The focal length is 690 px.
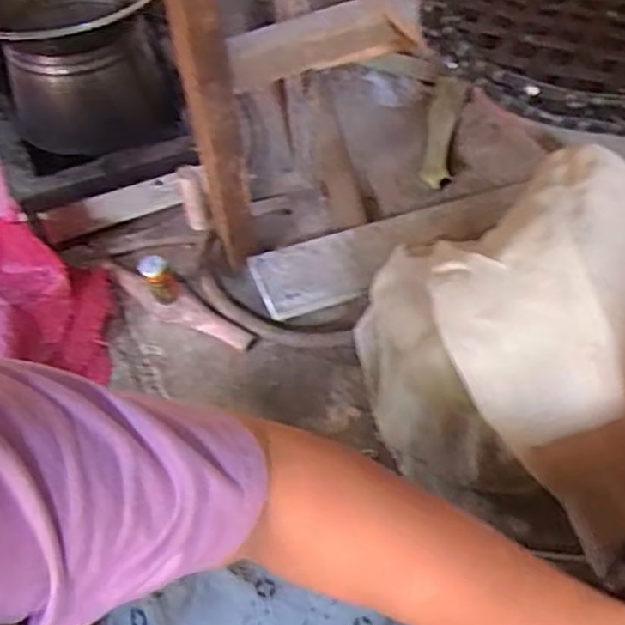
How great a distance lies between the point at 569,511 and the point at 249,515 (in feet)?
1.297

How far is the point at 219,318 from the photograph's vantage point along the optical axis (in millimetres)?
1021

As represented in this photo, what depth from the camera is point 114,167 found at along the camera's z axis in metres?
1.057

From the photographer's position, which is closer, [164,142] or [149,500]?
[149,500]

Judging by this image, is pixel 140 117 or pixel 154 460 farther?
pixel 140 117

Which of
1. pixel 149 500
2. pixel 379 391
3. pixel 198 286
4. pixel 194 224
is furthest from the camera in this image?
pixel 194 224

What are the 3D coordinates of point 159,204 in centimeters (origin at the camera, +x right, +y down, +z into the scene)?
(-25.1, -17.8, 116.7)

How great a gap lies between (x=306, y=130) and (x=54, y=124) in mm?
393

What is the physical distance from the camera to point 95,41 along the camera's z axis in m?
0.954

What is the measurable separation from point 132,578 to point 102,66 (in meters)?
0.856

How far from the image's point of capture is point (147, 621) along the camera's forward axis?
486 mm

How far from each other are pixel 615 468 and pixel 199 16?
646 millimetres

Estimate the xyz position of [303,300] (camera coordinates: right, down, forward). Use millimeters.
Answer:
(-12, -18, 1021)

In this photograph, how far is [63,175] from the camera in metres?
1.039

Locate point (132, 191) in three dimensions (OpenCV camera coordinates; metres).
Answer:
(-0.285, -0.194, 1.131)

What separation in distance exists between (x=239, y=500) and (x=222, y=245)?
84.6 centimetres

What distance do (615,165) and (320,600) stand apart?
42.2 centimetres

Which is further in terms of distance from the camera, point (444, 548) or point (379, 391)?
point (379, 391)

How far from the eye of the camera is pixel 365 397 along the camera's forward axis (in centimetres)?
95.7

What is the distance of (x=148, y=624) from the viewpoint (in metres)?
0.485

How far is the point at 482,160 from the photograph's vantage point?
127.8cm

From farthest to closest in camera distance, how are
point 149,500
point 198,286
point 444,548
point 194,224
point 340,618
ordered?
1. point 194,224
2. point 198,286
3. point 340,618
4. point 444,548
5. point 149,500

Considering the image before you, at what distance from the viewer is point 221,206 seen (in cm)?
100.1
